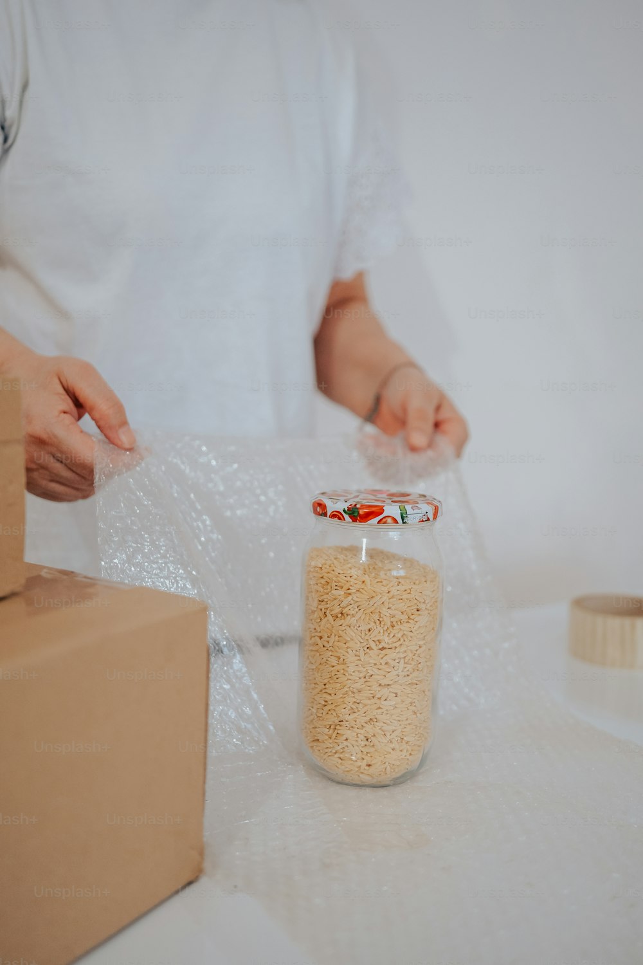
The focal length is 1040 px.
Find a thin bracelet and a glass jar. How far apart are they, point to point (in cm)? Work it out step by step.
Thin bracelet: pixel (384, 385), depth: about 88.3 cm
Glass jar: pixel (371, 634), depth: about 58.8 cm
Difference in the image plane: about 16.9 cm
Depth difference = 88.3 - 58.8 = 29.5 cm
Distance = sqrt(difference in the image plane^2 + depth difference^2) = sqrt(16.9^2 + 29.5^2) = 34.0 cm
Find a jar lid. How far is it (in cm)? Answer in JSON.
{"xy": [376, 505], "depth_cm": 57.4}
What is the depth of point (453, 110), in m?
1.07
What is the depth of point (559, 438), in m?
1.17
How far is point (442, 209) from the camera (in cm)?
109.0
